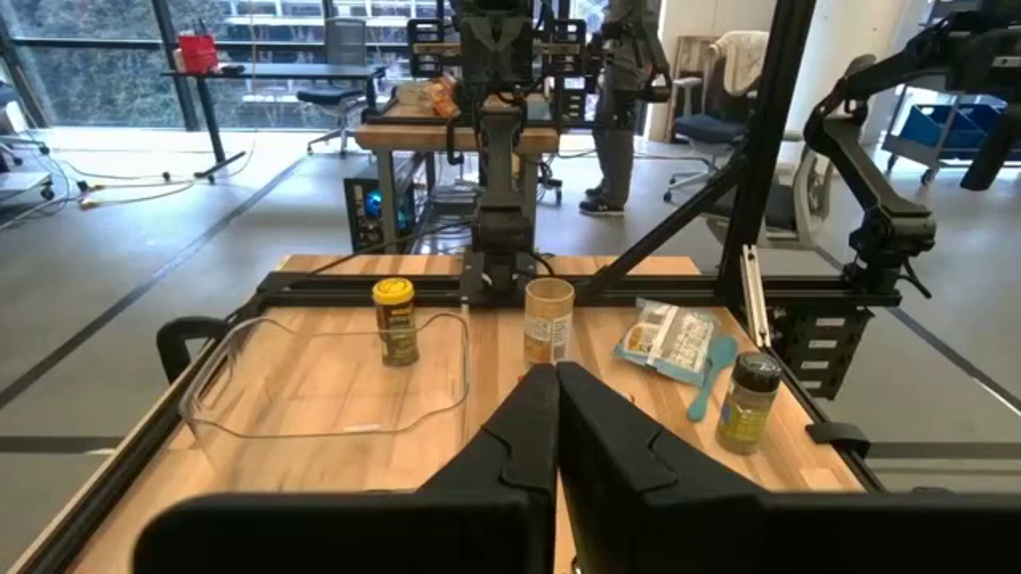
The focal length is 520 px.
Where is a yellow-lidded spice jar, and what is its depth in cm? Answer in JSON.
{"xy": [394, 289], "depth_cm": 64.2}
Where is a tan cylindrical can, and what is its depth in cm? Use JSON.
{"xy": [547, 292], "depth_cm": 64.9}
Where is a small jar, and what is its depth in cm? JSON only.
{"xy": [756, 367], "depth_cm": 50.8}
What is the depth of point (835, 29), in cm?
351.0
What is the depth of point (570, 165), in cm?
421.8
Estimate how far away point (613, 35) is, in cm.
195.0
